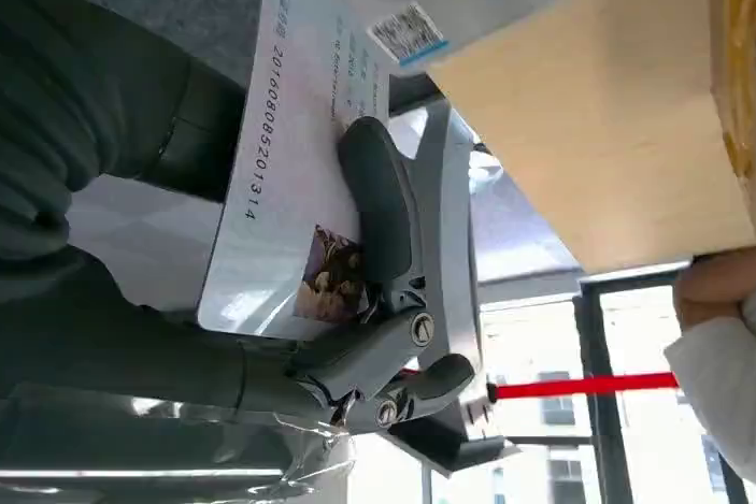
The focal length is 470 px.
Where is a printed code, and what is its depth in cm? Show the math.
Location: (405, 33)
Opposite edges: (385, 48), (432, 22)
Apparent size = √((432 - 385)² + (48 - 22)²) = 54 px
Actual size ≈ 2.0 cm
Distance = focal length × actual size / apparent size = 470 × 2.0 / 54 = 17.4 cm
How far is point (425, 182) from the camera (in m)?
1.346
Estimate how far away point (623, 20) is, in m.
0.207
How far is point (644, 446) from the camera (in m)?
2.820
